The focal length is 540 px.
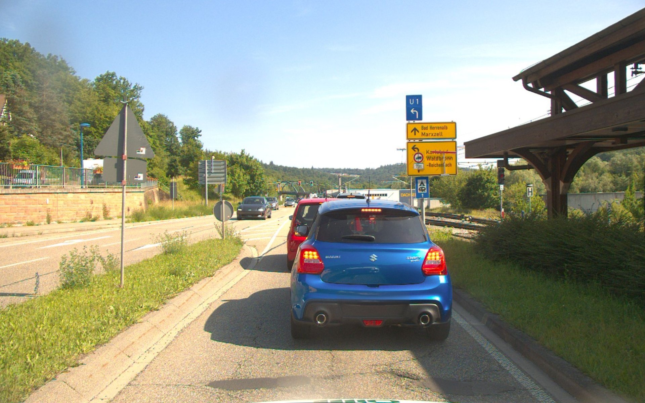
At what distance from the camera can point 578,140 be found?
11000 mm

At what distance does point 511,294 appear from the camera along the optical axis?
729 cm

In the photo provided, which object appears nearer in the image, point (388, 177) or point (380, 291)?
point (380, 291)

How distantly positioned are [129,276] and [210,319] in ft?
8.89

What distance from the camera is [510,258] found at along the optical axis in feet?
35.8

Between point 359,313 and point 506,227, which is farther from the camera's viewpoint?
point 506,227

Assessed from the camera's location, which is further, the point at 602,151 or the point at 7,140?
the point at 7,140

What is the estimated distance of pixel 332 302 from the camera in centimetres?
537

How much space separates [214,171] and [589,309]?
2223 inches

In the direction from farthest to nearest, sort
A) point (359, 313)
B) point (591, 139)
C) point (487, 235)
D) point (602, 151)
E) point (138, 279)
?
point (602, 151) → point (487, 235) → point (591, 139) → point (138, 279) → point (359, 313)

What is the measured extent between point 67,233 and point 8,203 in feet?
11.4

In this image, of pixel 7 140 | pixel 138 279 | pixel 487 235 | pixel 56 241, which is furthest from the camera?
pixel 7 140

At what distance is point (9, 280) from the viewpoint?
9.62m

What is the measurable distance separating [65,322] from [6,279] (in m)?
5.27

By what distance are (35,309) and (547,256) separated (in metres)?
7.56

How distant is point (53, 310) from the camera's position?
246 inches

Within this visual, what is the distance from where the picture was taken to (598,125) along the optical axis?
8892 mm

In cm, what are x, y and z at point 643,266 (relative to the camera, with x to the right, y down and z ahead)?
(383, 79, 659)

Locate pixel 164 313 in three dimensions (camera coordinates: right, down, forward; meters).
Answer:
(-1.96, 1.31, 6.51)

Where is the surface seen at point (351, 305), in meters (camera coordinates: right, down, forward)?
(0.24, 1.02, 5.42)

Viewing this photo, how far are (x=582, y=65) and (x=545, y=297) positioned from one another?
26.6 feet

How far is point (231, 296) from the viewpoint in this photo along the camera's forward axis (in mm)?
8444

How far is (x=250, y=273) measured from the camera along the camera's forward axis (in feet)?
35.2
